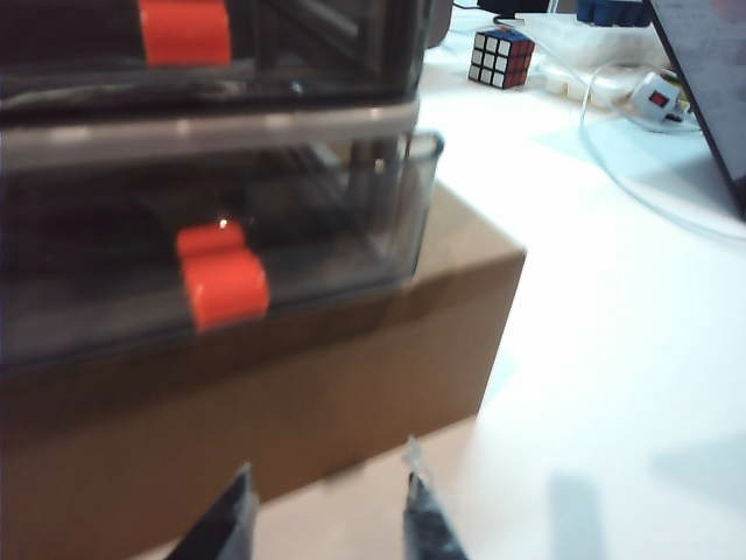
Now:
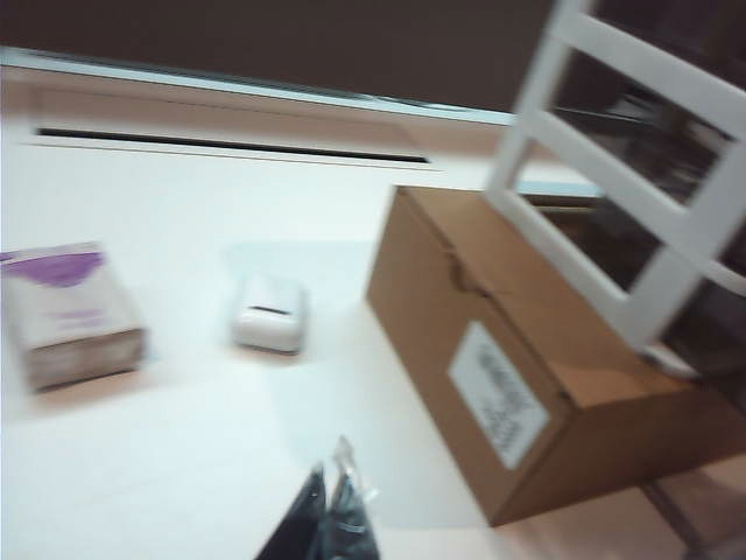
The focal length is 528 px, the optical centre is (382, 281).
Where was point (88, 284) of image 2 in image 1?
out of view
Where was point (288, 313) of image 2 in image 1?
out of view
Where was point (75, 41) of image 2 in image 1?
out of view
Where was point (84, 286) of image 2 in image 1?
out of view
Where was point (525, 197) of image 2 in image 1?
out of view
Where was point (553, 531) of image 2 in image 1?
out of view
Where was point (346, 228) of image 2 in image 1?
out of view
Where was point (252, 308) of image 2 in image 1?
out of view
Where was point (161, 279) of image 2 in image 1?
out of view
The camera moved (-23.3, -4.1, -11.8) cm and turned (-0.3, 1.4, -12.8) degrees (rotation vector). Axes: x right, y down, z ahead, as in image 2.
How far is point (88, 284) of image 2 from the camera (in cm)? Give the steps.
Match in image 1: out of view, so can't triangulate
Estimated depth: about 26.6 cm
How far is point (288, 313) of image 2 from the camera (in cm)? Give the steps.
Match in image 1: out of view, so can't triangulate
Estimated depth: about 30.1 cm
